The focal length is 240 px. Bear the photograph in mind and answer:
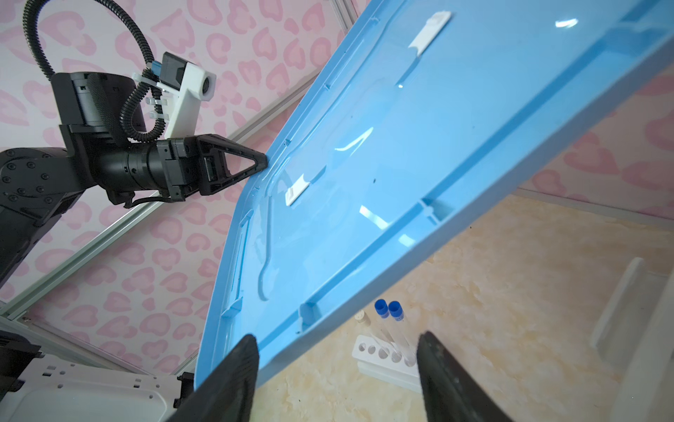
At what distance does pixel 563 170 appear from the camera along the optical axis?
1.443 feet

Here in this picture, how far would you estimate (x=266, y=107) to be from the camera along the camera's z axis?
62.7cm

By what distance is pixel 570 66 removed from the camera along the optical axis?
2.85 inches

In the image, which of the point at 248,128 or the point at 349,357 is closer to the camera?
the point at 349,357

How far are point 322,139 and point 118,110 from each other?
0.803ft

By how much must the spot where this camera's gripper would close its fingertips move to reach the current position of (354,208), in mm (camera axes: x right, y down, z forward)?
(12, -52, 41)

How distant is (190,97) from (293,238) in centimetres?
21.9

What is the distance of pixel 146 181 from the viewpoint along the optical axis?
28.1 centimetres

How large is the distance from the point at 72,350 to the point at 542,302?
100.6 centimetres

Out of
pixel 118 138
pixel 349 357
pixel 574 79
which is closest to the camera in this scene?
pixel 574 79

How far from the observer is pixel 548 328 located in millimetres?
329

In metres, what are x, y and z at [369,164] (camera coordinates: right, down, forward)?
(0.021, -0.026, 0.141)

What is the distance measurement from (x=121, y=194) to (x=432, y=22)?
379mm

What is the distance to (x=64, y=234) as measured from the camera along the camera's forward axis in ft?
1.724

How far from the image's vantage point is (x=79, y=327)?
1.970ft

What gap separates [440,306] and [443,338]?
55 millimetres

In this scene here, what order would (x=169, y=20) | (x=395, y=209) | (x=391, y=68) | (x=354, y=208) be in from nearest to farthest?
(x=395, y=209) < (x=354, y=208) < (x=391, y=68) < (x=169, y=20)

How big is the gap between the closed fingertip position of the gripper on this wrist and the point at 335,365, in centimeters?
43.0

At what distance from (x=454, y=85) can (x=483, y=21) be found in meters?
0.038

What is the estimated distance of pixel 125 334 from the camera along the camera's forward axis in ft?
2.127

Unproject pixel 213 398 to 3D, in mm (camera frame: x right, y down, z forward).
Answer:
(-33, 47, 63)

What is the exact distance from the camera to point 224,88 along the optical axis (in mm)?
582

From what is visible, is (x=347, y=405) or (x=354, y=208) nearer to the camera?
(x=354, y=208)

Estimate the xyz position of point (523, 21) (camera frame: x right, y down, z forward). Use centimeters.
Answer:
(7.9, -7.5, 9.9)

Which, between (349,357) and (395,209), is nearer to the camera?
(395,209)

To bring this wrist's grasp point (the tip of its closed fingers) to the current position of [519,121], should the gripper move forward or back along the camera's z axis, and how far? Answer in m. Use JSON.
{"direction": "back", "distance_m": 0.019}

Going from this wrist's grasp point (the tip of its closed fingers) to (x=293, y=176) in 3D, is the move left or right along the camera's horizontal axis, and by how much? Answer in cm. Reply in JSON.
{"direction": "left", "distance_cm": 4.0}
